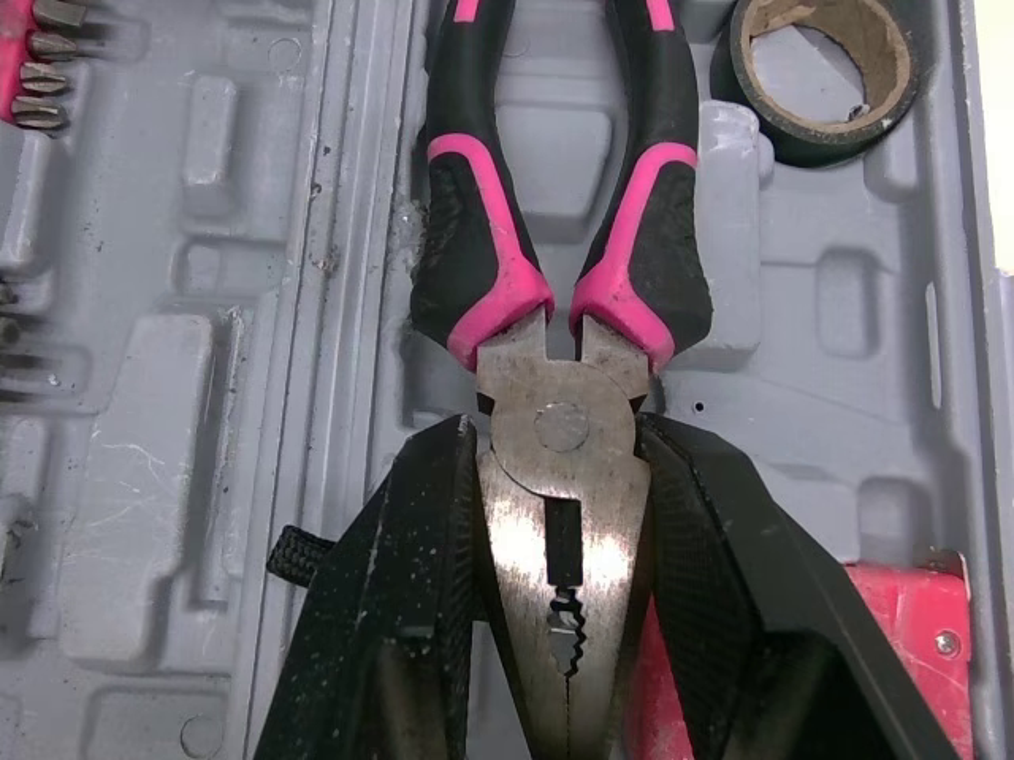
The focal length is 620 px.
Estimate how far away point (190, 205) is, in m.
0.13
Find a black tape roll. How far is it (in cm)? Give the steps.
Location: (872, 32)
Endpoints: (712, 83), (918, 83)
Size in pixels = 918 - 712 = 206 px
Physical size ≈ 4.3 cm
Distance from the camera = focal length · physical size / size in pixels = 620 · 4.3 / 206 = 12.9 cm
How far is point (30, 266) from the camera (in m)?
0.12
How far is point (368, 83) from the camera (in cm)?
12.2
